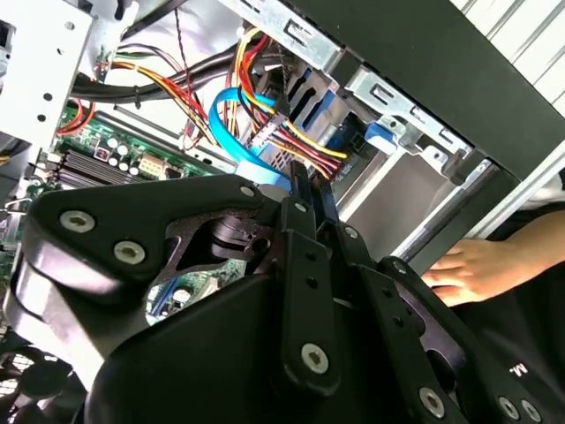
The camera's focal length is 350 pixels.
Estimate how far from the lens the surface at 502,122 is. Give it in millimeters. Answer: ~171 millimetres
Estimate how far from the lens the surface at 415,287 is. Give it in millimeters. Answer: ~114 millimetres
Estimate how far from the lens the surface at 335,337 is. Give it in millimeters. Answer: ~71 millimetres
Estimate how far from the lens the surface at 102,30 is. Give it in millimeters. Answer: ~216 millimetres
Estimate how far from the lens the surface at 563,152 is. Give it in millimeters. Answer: ~417 millimetres
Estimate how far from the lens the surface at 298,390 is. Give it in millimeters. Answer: ~59 millimetres
